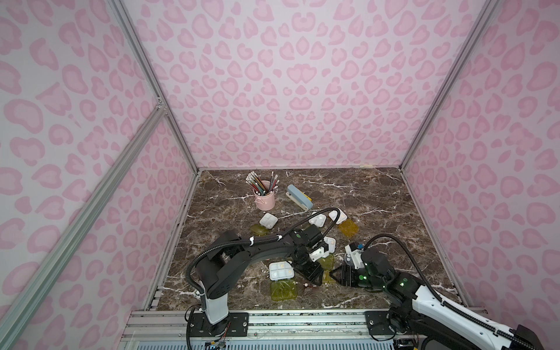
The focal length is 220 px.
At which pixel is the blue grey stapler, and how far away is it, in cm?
(297, 195), 105.2 cm
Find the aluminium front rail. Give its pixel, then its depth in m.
(334, 330), 0.739 m
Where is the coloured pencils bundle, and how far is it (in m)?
(261, 188), 1.021 m
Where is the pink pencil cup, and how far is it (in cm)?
(265, 198), 98.8 cm
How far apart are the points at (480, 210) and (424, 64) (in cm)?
59.2
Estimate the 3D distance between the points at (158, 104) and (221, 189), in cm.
47.1
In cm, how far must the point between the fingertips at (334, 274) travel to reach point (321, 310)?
13.2
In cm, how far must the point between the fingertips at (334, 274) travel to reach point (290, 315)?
21.1
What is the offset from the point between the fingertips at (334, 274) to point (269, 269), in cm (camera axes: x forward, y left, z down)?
6.0, 24.2, 0.5
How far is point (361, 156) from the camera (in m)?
1.22
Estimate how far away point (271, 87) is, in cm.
93.4
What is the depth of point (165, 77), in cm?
88.8
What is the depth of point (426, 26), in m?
0.77
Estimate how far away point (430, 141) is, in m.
1.05
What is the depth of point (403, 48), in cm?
82.3
